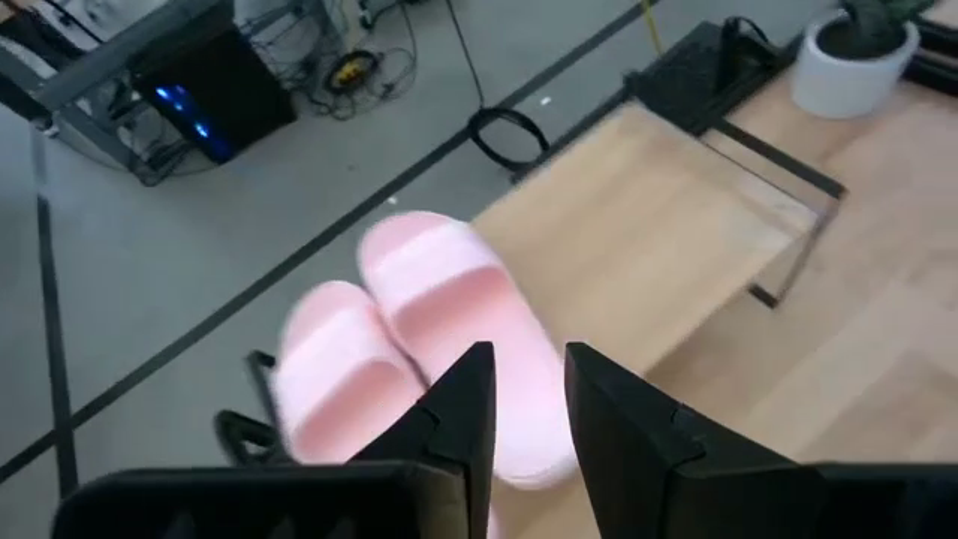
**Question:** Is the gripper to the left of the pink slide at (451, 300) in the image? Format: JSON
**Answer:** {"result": false}

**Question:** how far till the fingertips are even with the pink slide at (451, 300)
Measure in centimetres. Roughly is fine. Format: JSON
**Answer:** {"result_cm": 22}

